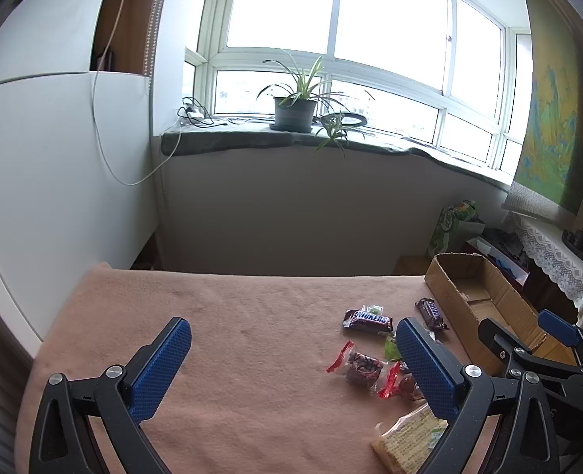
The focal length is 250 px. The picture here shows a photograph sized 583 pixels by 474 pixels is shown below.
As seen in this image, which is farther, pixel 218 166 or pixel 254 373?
pixel 218 166

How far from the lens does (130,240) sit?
0.59 metres

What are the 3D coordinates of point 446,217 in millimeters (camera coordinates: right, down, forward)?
(640, -87, 871)

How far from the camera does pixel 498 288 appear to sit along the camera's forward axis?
0.37 meters

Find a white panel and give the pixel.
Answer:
(40, 182)

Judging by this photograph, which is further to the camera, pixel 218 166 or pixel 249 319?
pixel 218 166

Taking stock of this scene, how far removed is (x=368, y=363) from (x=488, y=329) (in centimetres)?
16.7

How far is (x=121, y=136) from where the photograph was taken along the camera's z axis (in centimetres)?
47.2

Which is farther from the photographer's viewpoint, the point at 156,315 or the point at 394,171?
the point at 394,171

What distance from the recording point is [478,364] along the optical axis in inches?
9.93

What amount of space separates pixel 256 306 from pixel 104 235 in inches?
15.97

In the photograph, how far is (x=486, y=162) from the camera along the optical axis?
161.0 centimetres

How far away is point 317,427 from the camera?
0.671ft

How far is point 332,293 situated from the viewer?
0.40m

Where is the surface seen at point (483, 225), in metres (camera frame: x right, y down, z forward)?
(0.826, -0.062, 0.823)

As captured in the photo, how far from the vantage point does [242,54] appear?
112.2 cm

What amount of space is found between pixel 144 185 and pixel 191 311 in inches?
20.40

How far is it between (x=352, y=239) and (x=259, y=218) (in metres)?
0.36
